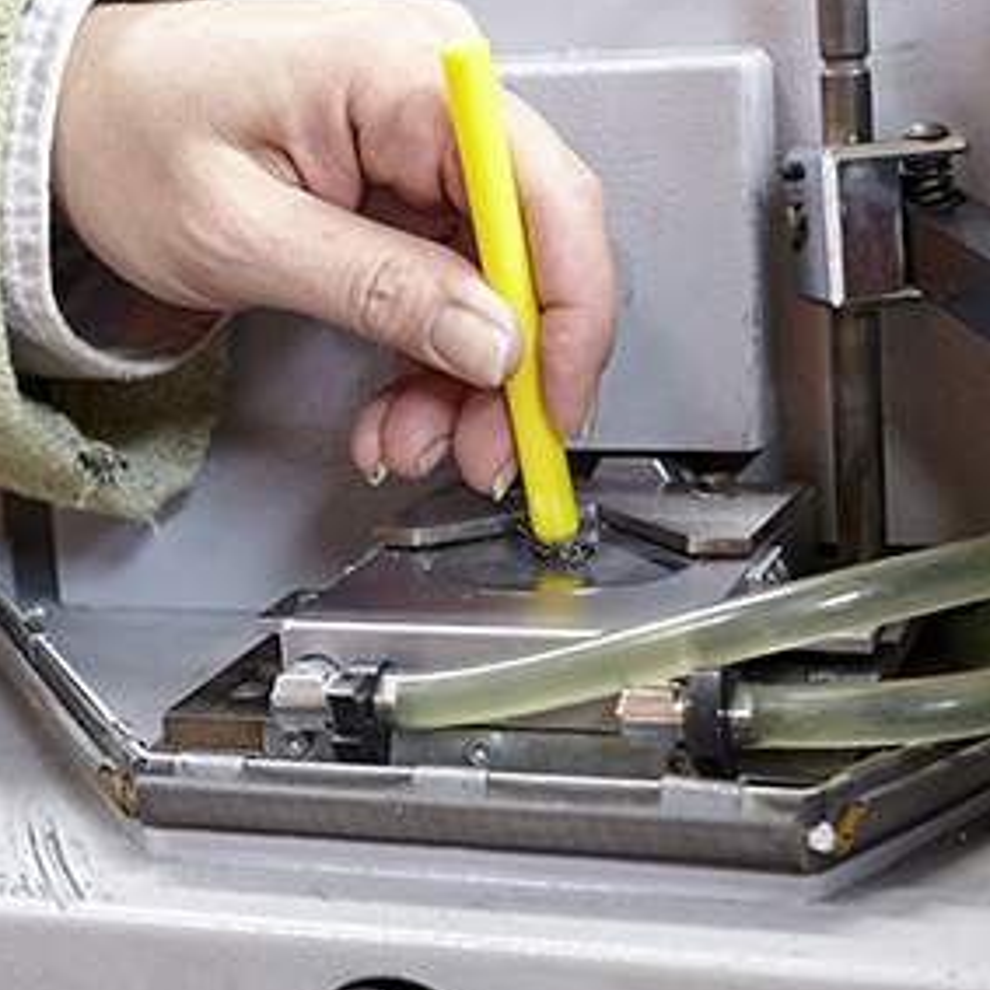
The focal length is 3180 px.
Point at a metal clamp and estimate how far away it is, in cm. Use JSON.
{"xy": [855, 218], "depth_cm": 70.2}
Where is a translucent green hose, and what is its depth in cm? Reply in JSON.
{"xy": [834, 617], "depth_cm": 62.8}
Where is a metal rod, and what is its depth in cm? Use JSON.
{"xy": [848, 323], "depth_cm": 71.9}
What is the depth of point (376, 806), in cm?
63.9
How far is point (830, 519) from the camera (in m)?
0.739
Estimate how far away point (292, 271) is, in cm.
71.9
